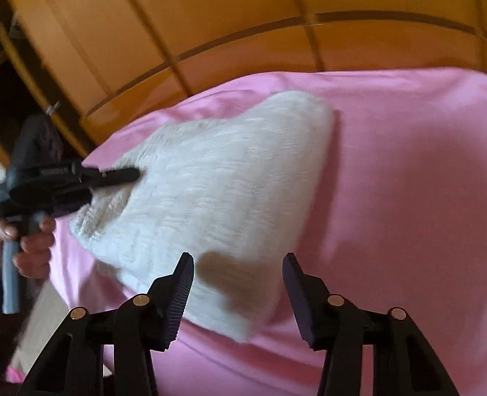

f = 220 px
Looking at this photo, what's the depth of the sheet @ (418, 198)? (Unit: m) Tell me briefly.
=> Around 0.161 m.
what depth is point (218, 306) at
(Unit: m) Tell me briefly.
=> 0.133 m from the camera.
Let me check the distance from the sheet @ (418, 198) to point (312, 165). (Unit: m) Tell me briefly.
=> About 0.109 m.
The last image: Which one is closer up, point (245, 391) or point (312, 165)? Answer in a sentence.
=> That would be point (245, 391).
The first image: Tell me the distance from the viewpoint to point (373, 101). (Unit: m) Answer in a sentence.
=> Its depth is about 0.274 m.
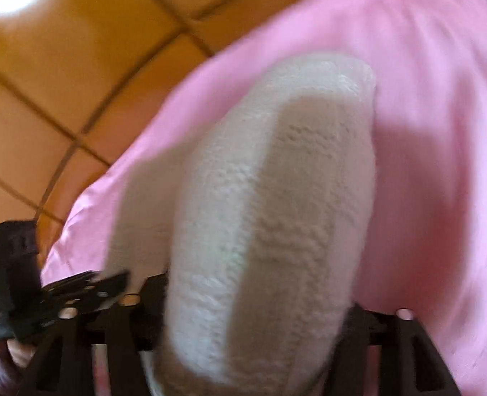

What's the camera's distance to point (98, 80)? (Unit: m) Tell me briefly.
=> 0.336 m, roughly.
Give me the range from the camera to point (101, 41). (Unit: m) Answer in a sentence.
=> Its depth is about 0.278 m.
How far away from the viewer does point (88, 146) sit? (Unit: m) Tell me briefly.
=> Roughly 0.436 m.
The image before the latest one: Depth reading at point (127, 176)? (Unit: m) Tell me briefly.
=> 0.196 m or so.
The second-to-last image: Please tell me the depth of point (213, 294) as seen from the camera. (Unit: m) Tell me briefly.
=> Roughly 0.134 m.
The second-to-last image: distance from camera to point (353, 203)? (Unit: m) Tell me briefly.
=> 0.188 m, roughly.
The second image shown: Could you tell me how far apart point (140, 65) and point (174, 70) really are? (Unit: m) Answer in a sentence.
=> It's about 0.071 m.
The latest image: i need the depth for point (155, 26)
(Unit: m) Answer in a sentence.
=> Its depth is about 0.295 m.
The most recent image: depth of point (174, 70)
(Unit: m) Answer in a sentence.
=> It's about 0.374 m away.
